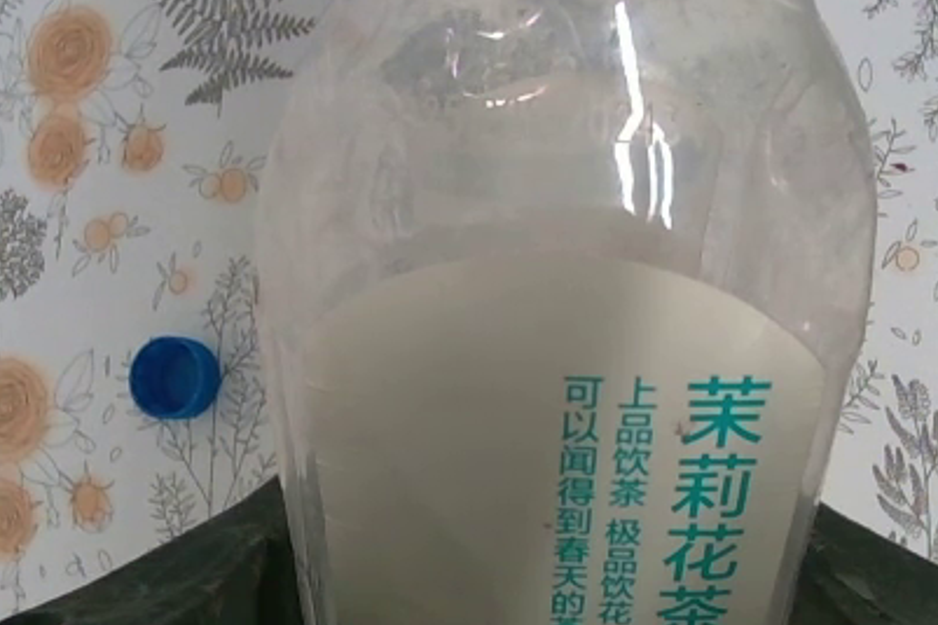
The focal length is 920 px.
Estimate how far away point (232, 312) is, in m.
0.345
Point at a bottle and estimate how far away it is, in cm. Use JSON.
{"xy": [564, 232], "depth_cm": 6.9}
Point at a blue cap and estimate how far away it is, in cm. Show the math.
Position in the image: (174, 373)
Opposite edges: (129, 378), (221, 378)
Apparent size = 221 - 129 = 92 px
Physical size ~ 3.3 cm
Depth = focal length * physical size / apparent size = 920 * 3.3 / 92 = 33.0 cm
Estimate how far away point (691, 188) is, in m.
0.071
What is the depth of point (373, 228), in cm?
7.3
